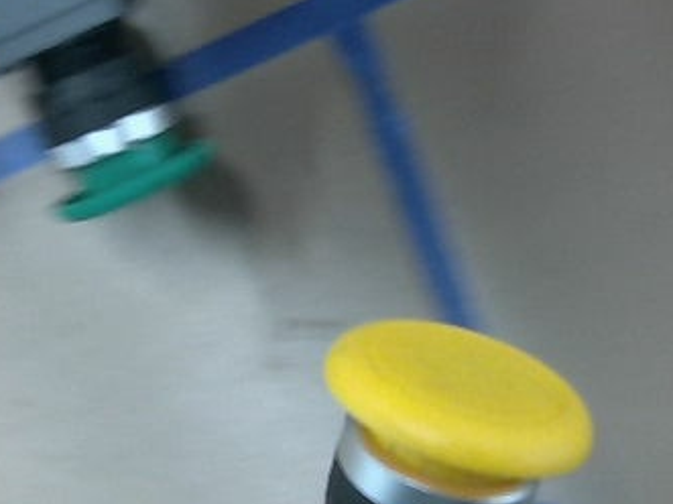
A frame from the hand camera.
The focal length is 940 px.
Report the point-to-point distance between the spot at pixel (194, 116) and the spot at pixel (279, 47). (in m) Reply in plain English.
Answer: Approximately 0.028 m.
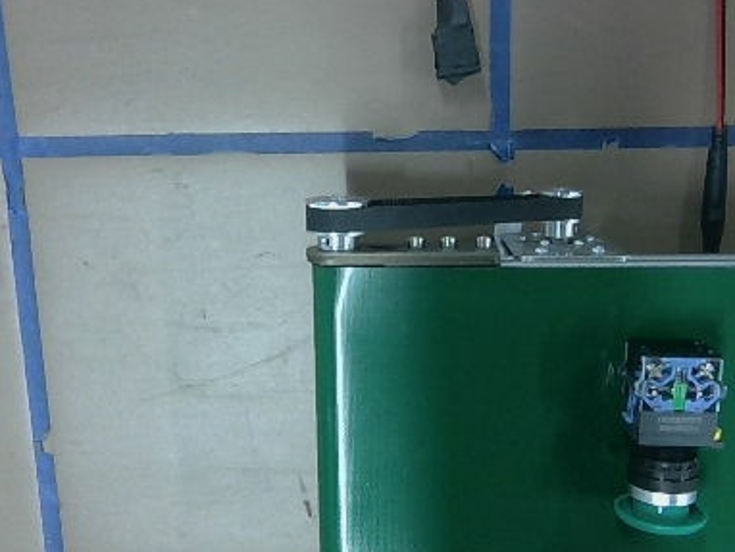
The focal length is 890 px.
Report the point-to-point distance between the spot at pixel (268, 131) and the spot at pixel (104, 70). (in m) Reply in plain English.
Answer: Approximately 0.082 m.
